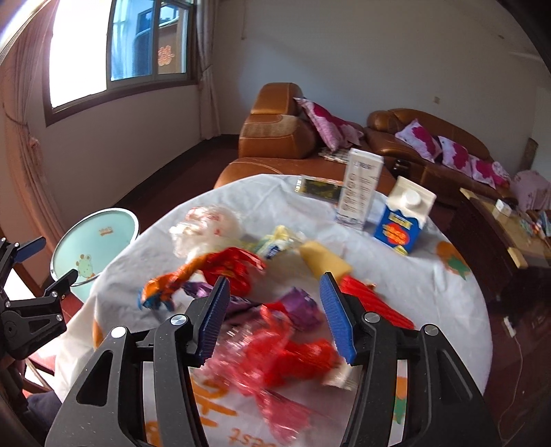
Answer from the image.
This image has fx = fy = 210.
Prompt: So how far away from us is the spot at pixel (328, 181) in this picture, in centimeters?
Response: The camera sees the spot at pixel (328, 181) at a depth of 44.7 centimeters.

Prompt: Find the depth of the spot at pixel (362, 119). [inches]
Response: The estimated depth of the spot at pixel (362, 119) from the camera is 88.9 inches.

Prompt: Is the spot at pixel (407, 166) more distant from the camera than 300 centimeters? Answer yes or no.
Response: No.

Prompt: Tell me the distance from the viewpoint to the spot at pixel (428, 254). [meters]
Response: Looking through the camera, the spot at pixel (428, 254) is about 0.302 meters away.

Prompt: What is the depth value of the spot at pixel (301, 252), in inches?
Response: Relative to the camera, the spot at pixel (301, 252) sits at a depth of 11.6 inches.

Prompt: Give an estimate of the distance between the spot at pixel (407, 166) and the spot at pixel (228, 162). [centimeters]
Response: distance from the spot at pixel (407, 166) to the spot at pixel (228, 162) is roughly 180.2 centimeters

